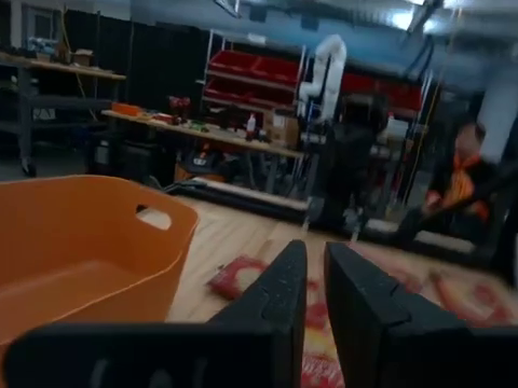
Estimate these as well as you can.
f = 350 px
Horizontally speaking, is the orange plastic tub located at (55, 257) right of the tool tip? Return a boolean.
false

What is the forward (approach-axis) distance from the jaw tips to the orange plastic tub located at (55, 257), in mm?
264

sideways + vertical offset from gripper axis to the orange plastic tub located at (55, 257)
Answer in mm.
left by 286 / down by 151

